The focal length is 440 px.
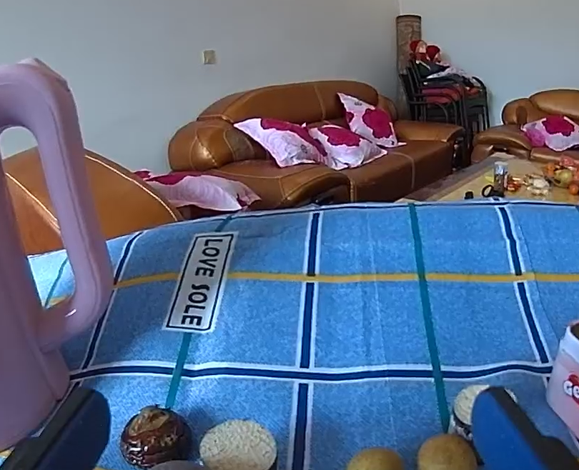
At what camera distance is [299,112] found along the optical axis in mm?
2768

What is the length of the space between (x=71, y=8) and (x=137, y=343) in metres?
2.238

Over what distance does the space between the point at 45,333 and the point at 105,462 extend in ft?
0.291

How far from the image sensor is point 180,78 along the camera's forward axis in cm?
242.6

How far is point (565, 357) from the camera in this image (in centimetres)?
19.5

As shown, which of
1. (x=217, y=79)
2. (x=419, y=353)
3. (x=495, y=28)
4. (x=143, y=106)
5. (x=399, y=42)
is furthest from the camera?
(x=399, y=42)

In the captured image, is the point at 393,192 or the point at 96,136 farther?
the point at 393,192

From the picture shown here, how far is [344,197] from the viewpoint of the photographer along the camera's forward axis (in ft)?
7.041

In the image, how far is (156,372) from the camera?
25.3 centimetres

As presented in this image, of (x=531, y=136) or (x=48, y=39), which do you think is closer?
(x=48, y=39)

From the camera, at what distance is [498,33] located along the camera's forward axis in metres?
3.538

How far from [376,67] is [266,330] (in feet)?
13.326

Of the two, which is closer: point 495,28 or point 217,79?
point 217,79

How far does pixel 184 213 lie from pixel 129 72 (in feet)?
4.193

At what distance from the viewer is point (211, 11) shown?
2.490 meters

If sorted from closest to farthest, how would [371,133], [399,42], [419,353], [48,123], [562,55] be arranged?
[48,123] < [419,353] < [371,133] < [562,55] < [399,42]

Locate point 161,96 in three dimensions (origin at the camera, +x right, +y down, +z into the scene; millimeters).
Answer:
(-731, -805, 2354)

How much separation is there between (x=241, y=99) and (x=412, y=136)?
1.385 m

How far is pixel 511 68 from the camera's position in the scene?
3.566 m

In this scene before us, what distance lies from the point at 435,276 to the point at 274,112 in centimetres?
246.2

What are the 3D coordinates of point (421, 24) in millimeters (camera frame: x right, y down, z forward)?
(1346, -2187, 4003)

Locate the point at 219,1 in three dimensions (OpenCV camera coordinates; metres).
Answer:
(-0.444, -1.520, 2.521)

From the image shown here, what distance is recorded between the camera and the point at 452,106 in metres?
3.541
